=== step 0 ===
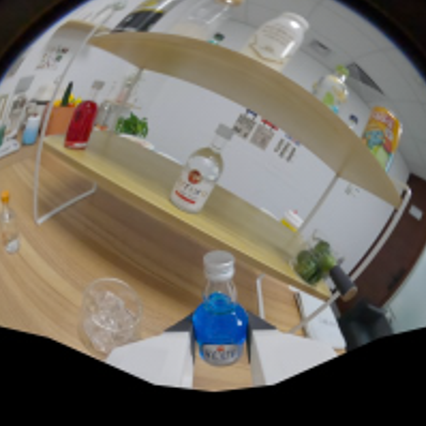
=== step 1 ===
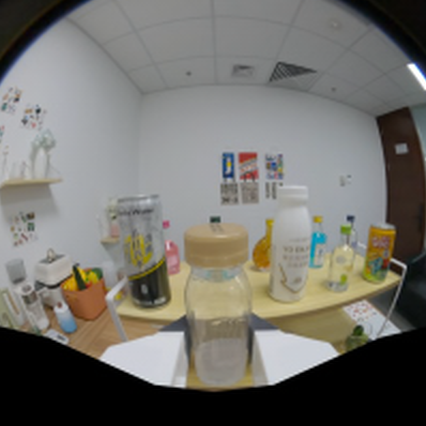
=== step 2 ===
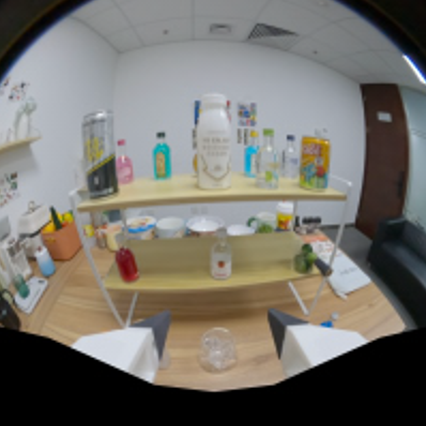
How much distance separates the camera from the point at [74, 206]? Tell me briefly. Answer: It's roughly 23.8 cm from the lens.
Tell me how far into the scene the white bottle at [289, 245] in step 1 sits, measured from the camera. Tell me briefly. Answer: 20.1 cm.
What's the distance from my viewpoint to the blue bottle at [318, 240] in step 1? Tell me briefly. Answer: 30.0 cm, roughly.
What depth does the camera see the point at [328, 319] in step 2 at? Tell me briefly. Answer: It's roughly 36.6 cm from the lens.
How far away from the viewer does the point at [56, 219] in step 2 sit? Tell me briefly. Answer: It's about 55.2 cm away.
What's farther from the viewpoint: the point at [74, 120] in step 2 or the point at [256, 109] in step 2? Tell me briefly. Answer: The point at [256, 109] in step 2 is more distant.
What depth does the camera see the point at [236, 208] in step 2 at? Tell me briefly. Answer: 225.0 cm.
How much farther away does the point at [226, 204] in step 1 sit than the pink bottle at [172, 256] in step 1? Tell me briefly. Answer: The gap is 170.6 cm.
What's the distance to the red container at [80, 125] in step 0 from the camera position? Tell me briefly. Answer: 17.3 cm or so.
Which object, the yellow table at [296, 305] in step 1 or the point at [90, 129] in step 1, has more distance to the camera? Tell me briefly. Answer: Looks like the point at [90, 129] in step 1.
